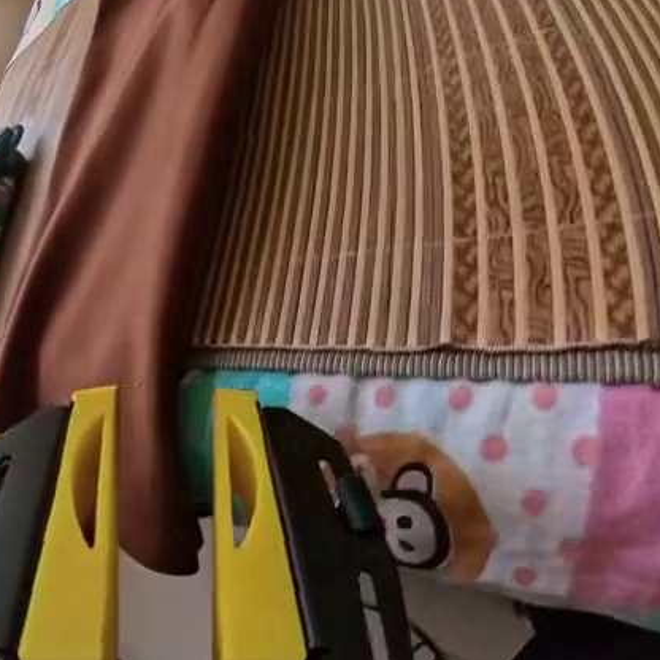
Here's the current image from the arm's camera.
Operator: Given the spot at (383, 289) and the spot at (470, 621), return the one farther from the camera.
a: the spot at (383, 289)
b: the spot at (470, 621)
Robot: b
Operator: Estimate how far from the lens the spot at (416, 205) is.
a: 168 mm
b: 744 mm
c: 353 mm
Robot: a
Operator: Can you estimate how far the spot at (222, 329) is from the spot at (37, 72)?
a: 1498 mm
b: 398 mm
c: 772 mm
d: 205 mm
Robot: c
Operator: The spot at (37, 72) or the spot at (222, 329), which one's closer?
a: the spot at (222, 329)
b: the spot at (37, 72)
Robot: a
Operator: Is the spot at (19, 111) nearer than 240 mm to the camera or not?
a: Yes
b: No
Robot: b
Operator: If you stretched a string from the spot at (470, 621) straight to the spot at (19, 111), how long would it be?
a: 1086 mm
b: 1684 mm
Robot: a
